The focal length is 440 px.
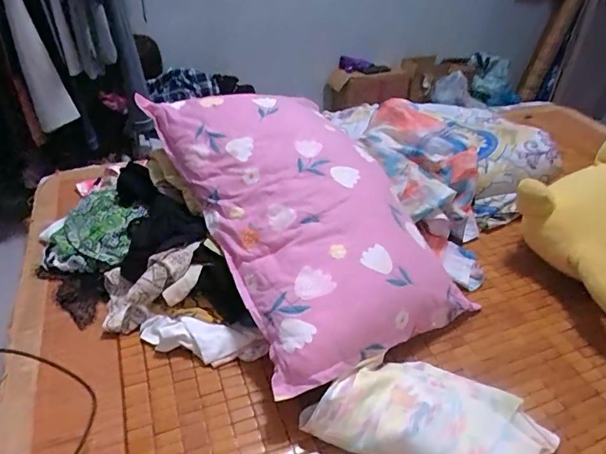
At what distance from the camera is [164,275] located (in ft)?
2.44

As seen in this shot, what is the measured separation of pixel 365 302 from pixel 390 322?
0.05 metres

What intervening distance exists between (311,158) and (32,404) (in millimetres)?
594

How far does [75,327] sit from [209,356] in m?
0.25

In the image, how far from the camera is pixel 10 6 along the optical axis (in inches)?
49.38

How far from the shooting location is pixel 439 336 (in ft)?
2.50

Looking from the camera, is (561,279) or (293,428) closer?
(293,428)

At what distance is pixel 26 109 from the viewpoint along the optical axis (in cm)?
137.2

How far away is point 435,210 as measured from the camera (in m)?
0.92

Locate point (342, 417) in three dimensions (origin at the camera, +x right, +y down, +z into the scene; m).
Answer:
(0.055, 0.261, 0.608)

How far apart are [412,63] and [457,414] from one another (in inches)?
72.86

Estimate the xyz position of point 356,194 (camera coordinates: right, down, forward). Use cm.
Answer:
(9.4, -5.7, 78.7)

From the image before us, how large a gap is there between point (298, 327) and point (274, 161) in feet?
1.10

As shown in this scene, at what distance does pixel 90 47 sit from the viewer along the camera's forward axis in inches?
53.95

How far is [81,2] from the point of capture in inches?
50.47

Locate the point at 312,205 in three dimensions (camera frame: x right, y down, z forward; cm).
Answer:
(1.7, -3.7, 74.8)

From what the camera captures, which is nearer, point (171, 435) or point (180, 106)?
point (171, 435)

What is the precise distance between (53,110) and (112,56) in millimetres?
254

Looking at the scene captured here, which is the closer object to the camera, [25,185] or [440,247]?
[440,247]

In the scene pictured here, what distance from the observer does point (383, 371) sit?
66.3 centimetres

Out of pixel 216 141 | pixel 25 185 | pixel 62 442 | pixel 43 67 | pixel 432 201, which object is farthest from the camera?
pixel 25 185

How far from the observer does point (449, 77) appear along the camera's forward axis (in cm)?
221.2

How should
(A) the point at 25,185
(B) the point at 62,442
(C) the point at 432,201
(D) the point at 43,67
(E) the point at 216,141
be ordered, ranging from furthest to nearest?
(A) the point at 25,185 → (D) the point at 43,67 → (C) the point at 432,201 → (E) the point at 216,141 → (B) the point at 62,442
